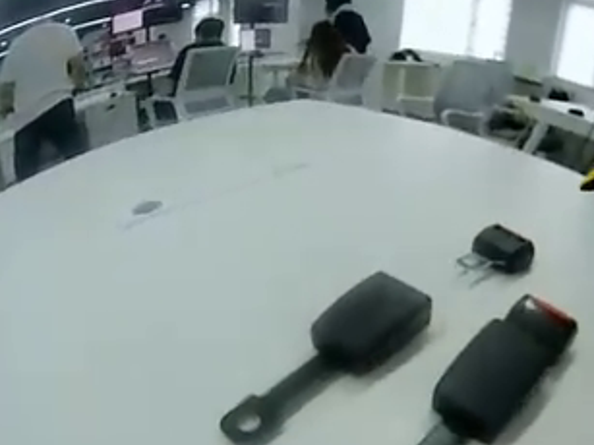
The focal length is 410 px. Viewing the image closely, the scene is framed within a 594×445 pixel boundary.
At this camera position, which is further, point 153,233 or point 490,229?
point 153,233

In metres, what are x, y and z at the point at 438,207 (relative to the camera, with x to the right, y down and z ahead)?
(0.165, -0.021, 0.471)

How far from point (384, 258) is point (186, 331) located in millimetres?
184

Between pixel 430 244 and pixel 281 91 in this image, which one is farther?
pixel 281 91

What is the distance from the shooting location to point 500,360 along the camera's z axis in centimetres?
20.3

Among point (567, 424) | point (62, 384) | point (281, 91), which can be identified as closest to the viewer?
point (567, 424)

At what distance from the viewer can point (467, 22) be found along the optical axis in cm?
419.7

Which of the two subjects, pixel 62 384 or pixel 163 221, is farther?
pixel 163 221

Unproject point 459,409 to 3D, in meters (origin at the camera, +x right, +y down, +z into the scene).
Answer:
(0.085, 0.097, 0.187)

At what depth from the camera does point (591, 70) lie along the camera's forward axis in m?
3.34

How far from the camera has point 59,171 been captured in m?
0.78

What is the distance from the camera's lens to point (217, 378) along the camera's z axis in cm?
24.6

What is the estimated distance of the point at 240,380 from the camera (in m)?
0.24

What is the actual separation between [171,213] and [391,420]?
14.63 inches

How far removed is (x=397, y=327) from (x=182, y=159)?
55.4 centimetres

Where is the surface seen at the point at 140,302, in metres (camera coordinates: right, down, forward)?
(-0.134, 0.059, 0.328)

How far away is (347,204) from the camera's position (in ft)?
1.57

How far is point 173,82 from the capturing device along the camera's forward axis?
8.136 feet

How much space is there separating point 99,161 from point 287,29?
16.546ft

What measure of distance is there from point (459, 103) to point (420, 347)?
260.6 cm

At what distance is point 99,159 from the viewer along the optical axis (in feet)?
2.62

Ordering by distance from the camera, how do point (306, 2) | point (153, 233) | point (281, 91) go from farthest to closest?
point (306, 2) > point (281, 91) > point (153, 233)

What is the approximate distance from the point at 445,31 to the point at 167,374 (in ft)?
16.89
